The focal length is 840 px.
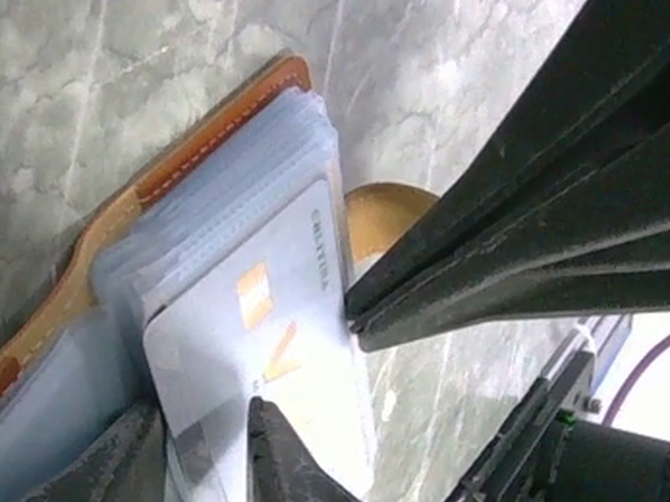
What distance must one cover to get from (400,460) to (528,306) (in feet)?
0.41

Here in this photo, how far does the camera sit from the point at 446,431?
33.0 centimetres

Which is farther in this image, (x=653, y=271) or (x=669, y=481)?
(x=669, y=481)

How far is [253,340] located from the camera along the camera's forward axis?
155 millimetres

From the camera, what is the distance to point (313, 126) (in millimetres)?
166

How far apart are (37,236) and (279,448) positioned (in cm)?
5.1

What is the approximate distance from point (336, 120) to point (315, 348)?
0.06 metres

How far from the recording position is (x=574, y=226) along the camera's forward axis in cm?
14.6

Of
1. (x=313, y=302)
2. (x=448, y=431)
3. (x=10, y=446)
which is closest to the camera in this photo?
(x=10, y=446)

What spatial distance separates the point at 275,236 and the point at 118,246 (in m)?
0.03

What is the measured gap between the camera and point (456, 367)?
0.33m

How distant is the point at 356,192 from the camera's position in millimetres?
213

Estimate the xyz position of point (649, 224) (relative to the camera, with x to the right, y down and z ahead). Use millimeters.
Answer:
(49, -4, 138)

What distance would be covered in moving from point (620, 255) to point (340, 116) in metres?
0.08

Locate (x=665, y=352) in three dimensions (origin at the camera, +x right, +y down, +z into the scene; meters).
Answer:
(0.270, 0.085, 0.720)

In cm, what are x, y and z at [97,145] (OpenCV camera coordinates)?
(-3.9, -1.7, 13.5)

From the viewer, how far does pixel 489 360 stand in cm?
36.9

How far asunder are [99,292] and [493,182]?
72mm

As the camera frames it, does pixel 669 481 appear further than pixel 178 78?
Yes

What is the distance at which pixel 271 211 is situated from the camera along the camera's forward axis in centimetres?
15.3

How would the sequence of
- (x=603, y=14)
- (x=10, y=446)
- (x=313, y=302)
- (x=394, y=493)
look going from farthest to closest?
(x=394, y=493), (x=313, y=302), (x=603, y=14), (x=10, y=446)

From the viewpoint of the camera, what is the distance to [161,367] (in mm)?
135

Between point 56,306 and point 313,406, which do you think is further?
point 313,406
